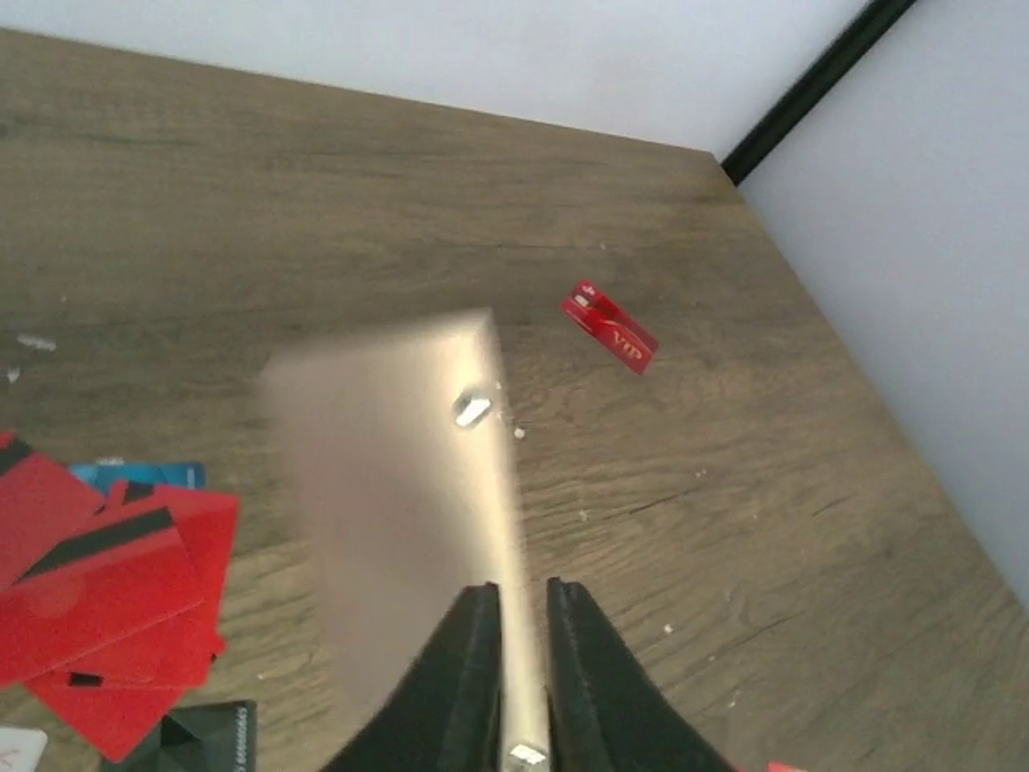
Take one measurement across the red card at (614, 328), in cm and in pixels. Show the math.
True size ≈ 8.5 cm
Edge pixels: (572, 293), (651, 359)
Size in pixels = √((651 - 572)² + (359 - 293)²) = 103 px
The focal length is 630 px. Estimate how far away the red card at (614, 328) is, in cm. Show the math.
Depth = focal length × true size / size in pixels = 630 × 8.5 / 103 = 52.0 cm
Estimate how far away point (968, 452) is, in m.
0.670
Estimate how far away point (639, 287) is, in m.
0.569
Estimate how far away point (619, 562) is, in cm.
39.5
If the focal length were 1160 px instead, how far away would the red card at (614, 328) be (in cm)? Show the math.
Depth = focal length × true size / size in pixels = 1160 × 8.5 / 103 = 95.7 cm
